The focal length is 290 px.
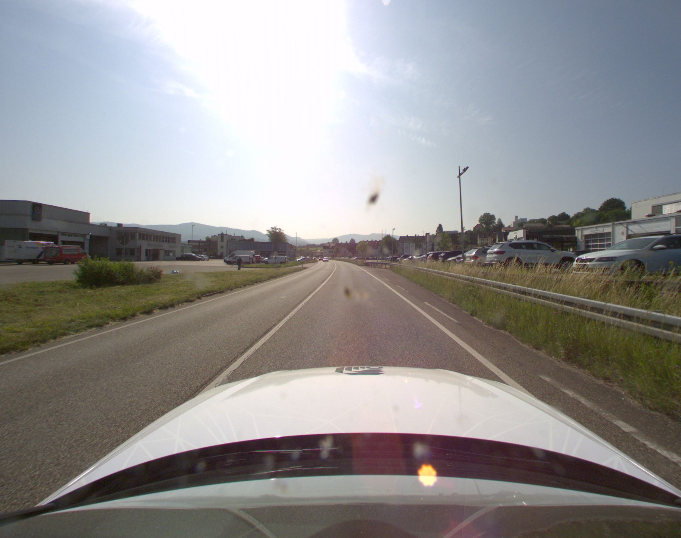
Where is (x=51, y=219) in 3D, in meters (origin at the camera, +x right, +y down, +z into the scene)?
(-43.93, -7.47, 46.83)

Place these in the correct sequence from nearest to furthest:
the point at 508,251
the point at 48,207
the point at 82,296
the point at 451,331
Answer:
the point at 451,331 < the point at 82,296 < the point at 508,251 < the point at 48,207

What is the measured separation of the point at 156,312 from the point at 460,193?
15610 mm

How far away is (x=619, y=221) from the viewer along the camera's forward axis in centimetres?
2994

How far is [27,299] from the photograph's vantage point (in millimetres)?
9926

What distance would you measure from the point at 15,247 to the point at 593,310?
5421cm

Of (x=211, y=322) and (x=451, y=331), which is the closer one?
(x=451, y=331)

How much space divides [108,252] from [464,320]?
70487 mm

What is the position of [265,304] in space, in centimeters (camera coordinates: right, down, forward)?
(-252, 118, 1021)

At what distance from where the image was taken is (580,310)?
4.75 meters

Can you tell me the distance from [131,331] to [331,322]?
4.50 metres

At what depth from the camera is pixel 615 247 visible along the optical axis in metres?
9.61

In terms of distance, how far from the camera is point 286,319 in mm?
7487

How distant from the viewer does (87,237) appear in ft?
177

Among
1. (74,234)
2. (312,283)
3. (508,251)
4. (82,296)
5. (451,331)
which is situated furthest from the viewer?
(74,234)

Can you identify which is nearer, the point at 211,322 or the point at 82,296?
the point at 211,322

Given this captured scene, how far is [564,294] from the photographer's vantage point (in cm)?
578

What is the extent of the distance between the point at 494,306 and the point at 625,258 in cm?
547

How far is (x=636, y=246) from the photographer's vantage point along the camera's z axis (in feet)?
28.4

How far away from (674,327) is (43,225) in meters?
64.1

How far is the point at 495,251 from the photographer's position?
566 inches

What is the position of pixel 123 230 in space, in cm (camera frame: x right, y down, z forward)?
(-4181, -751, 5879)

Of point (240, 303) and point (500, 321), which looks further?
point (240, 303)
